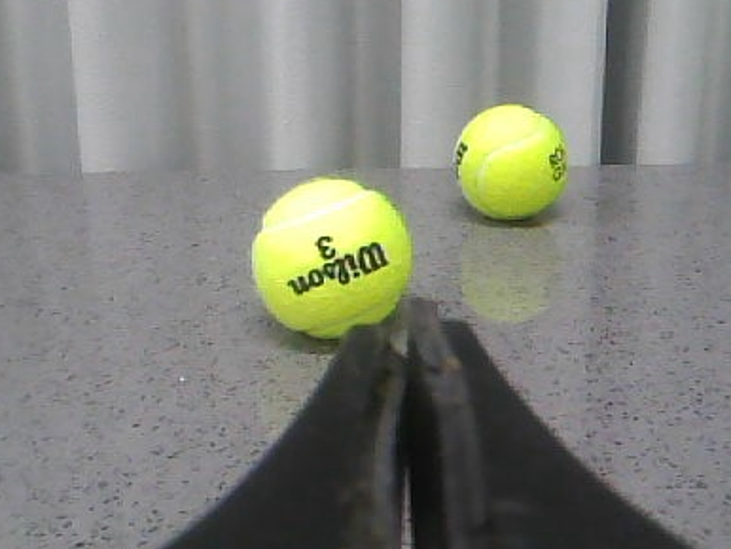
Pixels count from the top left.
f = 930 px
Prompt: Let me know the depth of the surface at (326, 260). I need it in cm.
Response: It's about 37.3 cm away.

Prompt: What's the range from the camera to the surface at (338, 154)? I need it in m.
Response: The camera is 0.690 m from the surface at (338, 154).

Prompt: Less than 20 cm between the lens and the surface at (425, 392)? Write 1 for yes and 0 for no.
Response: 1

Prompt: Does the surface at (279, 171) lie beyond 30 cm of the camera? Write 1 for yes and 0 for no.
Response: 1

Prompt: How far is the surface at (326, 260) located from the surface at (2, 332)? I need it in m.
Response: Just about 0.156 m.

